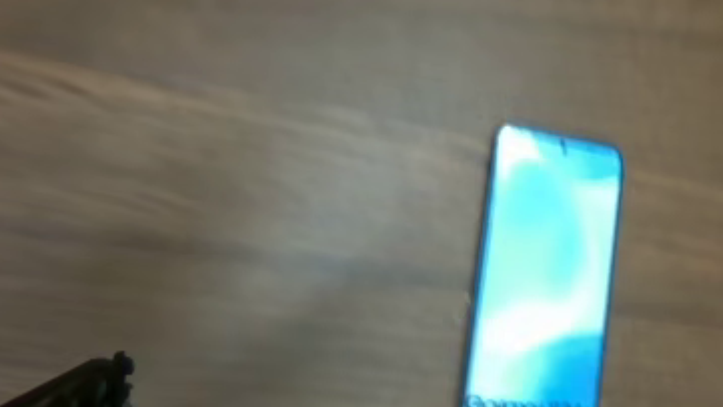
what is distance of pixel x=351, y=167 to the camera
Use inches.
13.1 inches
Length of the straight line joining pixel x=181, y=23 and pixel x=13, y=137 (inches)?
3.5 inches
Estimate how far from the lens pixel x=577, y=127 is. Use inches.
13.9 inches
How far from the camera would you say pixel x=459, y=291 is (inches)?
13.3 inches
I'd like the distance from the camera to pixel x=75, y=89. Use inches.
12.3 inches
